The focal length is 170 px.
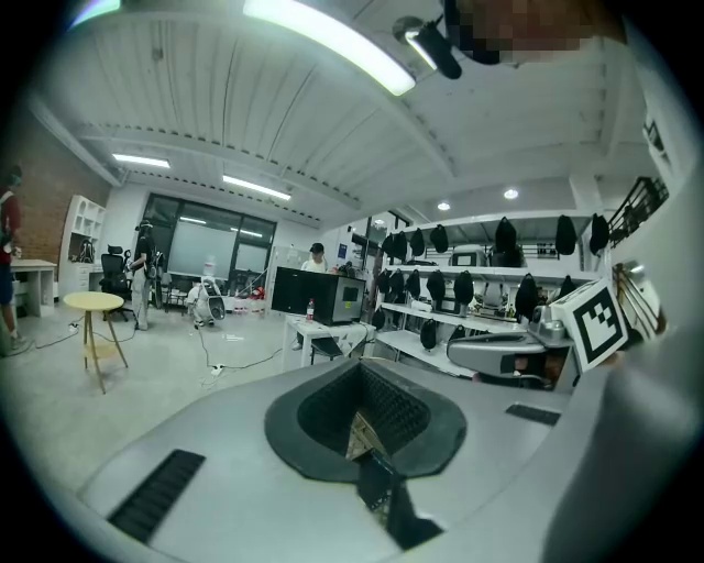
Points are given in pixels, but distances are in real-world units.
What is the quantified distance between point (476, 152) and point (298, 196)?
3.30m

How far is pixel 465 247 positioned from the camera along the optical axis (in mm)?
1322

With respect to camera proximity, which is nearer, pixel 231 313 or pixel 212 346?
pixel 212 346

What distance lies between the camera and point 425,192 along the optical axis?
7.416ft

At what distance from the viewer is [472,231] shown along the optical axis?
4.480 ft

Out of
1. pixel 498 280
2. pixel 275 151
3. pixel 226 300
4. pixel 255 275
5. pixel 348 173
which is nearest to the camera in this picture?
pixel 498 280

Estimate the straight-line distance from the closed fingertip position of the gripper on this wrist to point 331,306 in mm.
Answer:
1356

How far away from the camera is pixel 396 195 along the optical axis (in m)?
2.66

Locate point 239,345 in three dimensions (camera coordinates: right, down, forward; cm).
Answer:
(-170.9, 98.2, 207.1)

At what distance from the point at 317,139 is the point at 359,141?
0.53m

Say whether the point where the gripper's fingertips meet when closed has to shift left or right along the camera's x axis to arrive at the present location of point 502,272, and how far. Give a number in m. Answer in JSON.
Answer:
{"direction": "right", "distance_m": 1.033}

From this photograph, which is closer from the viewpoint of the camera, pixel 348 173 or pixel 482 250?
pixel 482 250

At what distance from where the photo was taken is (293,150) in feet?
6.31

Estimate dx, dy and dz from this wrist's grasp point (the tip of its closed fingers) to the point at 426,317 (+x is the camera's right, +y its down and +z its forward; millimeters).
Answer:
(619, 281, 1274)

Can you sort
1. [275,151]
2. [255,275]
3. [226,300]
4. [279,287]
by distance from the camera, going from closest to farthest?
[279,287], [275,151], [226,300], [255,275]

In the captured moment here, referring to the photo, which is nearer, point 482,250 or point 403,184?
point 482,250

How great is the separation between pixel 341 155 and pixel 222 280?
3.88 meters

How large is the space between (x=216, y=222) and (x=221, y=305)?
7.320 feet

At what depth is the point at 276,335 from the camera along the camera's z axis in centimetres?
274.5

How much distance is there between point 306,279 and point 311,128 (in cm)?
180.3

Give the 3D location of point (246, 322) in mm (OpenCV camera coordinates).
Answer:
(-2263, 909, 3071)

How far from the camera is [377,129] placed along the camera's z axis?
4.858 feet

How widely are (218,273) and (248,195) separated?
204.4 centimetres

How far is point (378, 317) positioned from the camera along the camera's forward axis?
175.3 centimetres

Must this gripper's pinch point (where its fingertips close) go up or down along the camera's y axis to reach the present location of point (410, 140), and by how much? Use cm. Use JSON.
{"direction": "up", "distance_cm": 167.6}

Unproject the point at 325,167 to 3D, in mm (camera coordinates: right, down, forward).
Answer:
(-470, -1750, 2295)

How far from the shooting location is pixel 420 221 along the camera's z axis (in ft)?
24.28
